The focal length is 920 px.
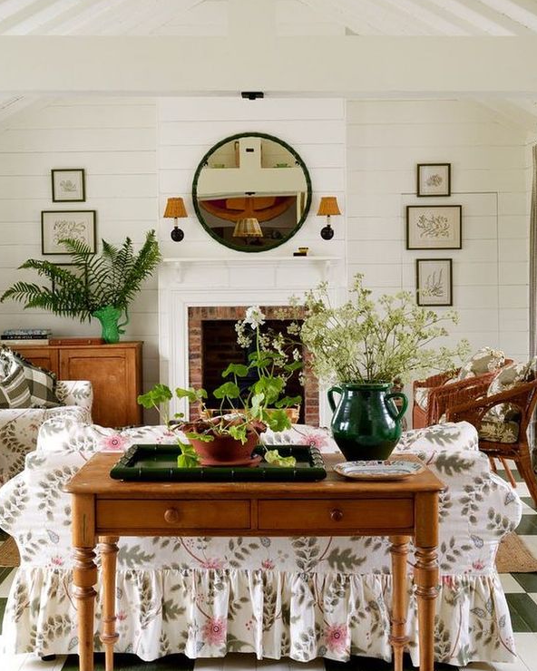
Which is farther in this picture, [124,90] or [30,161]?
[30,161]

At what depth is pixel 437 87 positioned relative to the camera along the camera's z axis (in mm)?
4362

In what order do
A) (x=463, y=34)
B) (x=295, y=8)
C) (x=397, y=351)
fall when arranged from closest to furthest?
(x=397, y=351) → (x=463, y=34) → (x=295, y=8)

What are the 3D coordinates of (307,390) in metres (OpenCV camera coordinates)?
(0.33, 0.45, 7.84)

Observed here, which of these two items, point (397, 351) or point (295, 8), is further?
point (295, 8)

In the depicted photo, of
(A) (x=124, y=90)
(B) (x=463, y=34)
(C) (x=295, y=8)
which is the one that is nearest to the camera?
(A) (x=124, y=90)

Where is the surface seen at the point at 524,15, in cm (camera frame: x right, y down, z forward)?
(145, -180, 512)

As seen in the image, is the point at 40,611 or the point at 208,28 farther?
the point at 208,28

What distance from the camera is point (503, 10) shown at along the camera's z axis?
17.4ft

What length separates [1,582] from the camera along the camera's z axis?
447 centimetres

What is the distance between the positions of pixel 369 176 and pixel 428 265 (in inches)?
35.5

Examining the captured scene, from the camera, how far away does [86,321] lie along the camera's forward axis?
783cm

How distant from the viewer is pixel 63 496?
3367mm

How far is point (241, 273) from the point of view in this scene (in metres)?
7.68

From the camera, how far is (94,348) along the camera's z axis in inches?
288

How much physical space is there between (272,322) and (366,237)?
1107 millimetres

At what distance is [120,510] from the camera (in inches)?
112

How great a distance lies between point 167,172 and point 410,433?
4.70 metres

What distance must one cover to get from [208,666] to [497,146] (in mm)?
5562

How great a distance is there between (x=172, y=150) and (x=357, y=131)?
1.58 m

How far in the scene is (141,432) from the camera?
3.87 meters

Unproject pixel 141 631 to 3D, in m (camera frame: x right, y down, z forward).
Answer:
(-0.47, 1.07, 3.46)

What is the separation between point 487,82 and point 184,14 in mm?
3761
